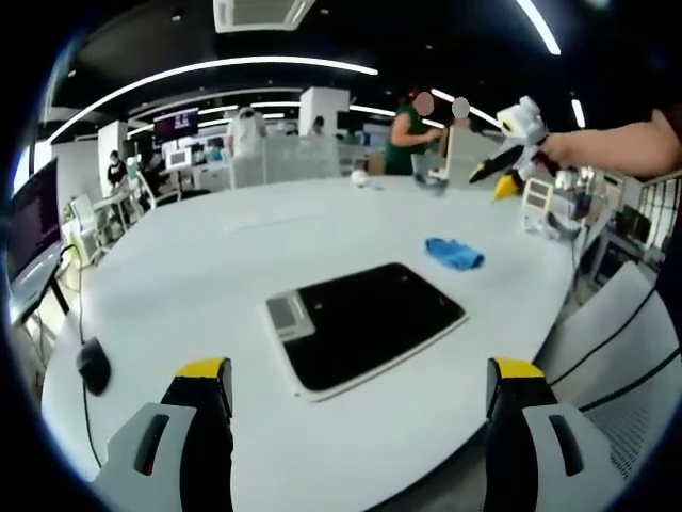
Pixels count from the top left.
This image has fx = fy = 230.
What is the depth value of the point at (342, 389) in cm?
=> Approximately 18.3 centimetres
What is the depth value of the point at (280, 174) in cm?
=> Approximately 108.3 centimetres
What is the depth value of the point at (493, 177) in cm?
=> Approximately 128.0 centimetres
What is the depth value of the point at (493, 265) in cm?
=> Approximately 40.5 centimetres
What is the depth value of the point at (191, 306) in cm?
=> Approximately 26.2 centimetres
What is the depth value of the point at (493, 397) in cm?
=> Approximately 7.2 centimetres
